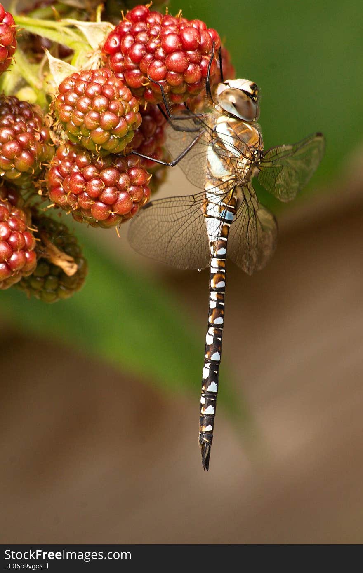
1. Distance from camera: which is greater, the dragonfly or the red blackberry at pixel (161, 54)?
I think the dragonfly.
2. Would the point at (164, 61) be more than 200 millimetres from the camera in this shot? Answer yes or no.
No
3. How much distance separates the camera from the point at (197, 44), in millimeters?
130 millimetres.
4. distance from camera to the point at (281, 135), in millimeters?
I'd say 189 millimetres.
5. What depth would a depth sensor at the camera report for the point at (105, 322), in millimeters?
It's 184 millimetres away.
